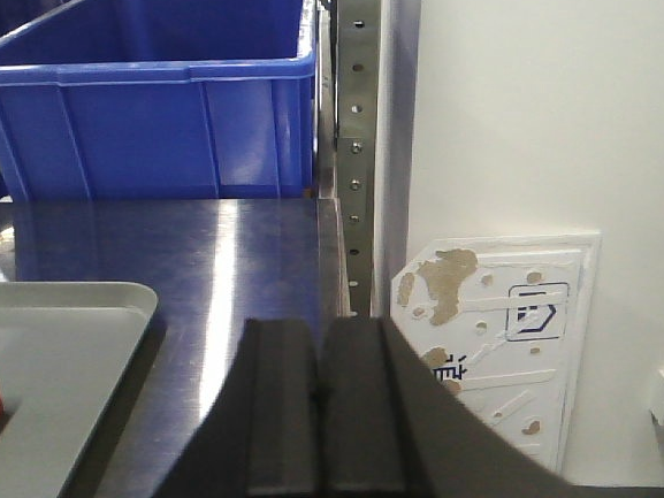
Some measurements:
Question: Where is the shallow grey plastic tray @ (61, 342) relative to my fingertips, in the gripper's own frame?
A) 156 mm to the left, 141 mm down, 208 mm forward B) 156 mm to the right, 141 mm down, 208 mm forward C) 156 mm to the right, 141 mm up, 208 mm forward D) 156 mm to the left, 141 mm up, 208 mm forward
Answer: A

